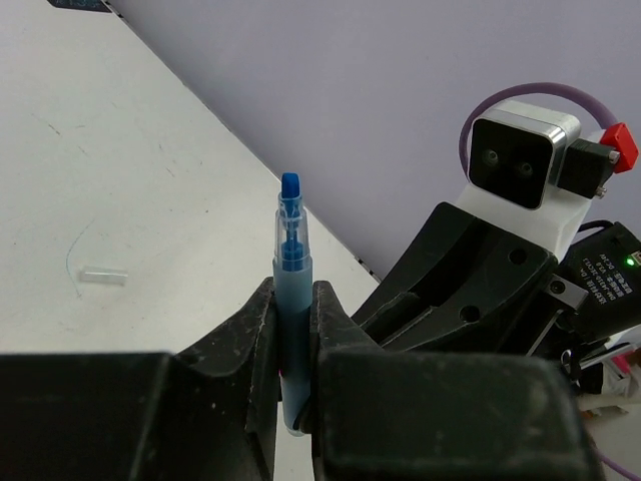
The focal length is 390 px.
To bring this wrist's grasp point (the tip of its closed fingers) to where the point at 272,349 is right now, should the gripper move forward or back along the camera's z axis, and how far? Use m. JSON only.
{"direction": "back", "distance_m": 0.038}

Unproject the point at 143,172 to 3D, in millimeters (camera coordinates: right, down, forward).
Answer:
(-206, -87, 477)

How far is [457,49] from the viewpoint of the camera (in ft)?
1.83

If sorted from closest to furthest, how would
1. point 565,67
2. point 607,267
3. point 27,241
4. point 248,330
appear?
point 248,330, point 607,267, point 27,241, point 565,67

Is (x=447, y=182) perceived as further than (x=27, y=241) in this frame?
Yes

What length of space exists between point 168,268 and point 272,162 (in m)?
0.36

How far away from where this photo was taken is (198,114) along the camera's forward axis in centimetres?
63.0

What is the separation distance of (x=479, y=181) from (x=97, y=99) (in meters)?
0.49

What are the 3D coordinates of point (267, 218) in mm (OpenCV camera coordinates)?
(-68, -38, 590)

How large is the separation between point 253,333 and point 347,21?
2.014 ft

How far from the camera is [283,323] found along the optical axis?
0.11m

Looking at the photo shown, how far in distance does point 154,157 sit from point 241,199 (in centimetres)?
13.1

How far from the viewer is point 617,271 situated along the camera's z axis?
213mm

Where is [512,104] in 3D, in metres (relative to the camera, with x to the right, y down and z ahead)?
(0.096, -0.067, 0.188)

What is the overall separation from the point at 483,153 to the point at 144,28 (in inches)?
28.15

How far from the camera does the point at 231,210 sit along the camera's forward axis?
54.6cm

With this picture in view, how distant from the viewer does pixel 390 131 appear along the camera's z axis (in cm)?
63.8

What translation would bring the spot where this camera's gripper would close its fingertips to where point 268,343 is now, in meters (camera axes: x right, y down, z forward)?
(-0.006, 0.009, -0.048)

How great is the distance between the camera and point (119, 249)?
1.292 feet

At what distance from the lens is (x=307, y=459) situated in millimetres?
397

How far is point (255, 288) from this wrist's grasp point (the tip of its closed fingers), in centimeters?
35.0

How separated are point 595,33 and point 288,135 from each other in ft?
1.49

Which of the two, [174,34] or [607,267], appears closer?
[607,267]

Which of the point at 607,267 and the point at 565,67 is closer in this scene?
the point at 607,267

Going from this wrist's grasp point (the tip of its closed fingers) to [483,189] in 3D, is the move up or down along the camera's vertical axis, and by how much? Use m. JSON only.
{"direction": "up", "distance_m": 0.045}

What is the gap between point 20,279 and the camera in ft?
1.04

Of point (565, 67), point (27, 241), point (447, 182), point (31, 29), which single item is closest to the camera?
point (27, 241)
